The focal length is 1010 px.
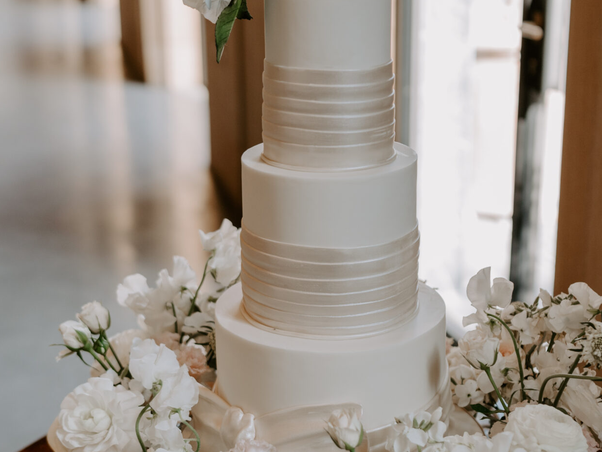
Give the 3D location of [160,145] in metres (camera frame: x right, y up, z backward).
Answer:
(-0.80, 0.46, -5.95)

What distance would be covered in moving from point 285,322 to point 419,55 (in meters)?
2.33

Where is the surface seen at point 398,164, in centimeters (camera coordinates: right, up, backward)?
(12, 7, -121)

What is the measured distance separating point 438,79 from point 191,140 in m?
2.89

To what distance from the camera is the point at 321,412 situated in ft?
3.79

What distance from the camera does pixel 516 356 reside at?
129 cm

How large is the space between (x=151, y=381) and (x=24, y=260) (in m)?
3.35

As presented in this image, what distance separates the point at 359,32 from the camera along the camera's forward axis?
1.14 m

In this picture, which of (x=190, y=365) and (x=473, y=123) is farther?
(x=473, y=123)

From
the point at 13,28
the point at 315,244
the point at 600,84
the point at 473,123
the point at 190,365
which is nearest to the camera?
the point at 315,244

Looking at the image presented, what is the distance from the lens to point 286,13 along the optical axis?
1146 millimetres

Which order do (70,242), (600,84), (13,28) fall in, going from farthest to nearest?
(13,28) > (70,242) > (600,84)

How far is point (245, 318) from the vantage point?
4.16 ft

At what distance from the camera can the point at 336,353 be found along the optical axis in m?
1.16

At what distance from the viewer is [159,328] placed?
148cm

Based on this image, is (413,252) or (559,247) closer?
(413,252)

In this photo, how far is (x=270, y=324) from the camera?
48.4 inches

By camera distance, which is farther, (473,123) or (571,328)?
(473,123)

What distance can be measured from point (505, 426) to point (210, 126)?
409 cm

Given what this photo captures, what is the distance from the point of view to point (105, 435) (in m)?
1.11

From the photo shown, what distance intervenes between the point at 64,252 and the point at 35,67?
394cm

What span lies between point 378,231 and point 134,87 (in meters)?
6.44

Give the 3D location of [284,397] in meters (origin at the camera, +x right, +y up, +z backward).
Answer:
(-0.02, -0.20, -1.19)
